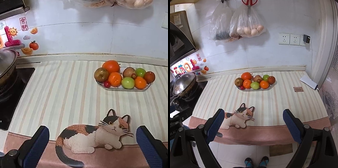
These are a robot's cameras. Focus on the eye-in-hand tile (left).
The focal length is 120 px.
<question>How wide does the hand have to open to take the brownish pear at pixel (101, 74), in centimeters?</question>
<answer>Just about 6.5 centimeters.</answer>
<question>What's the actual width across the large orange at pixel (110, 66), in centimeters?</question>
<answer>roughly 7.8 centimeters</answer>
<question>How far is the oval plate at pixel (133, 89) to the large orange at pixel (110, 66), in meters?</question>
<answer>approx 0.146 meters</answer>
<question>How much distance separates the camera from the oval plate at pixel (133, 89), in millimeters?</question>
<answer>It's roughly 533 millimeters from the lens.</answer>
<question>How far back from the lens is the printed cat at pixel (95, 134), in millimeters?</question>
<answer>That's 421 millimeters.</answer>
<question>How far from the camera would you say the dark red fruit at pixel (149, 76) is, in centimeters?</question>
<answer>52.2 centimeters, roughly.</answer>
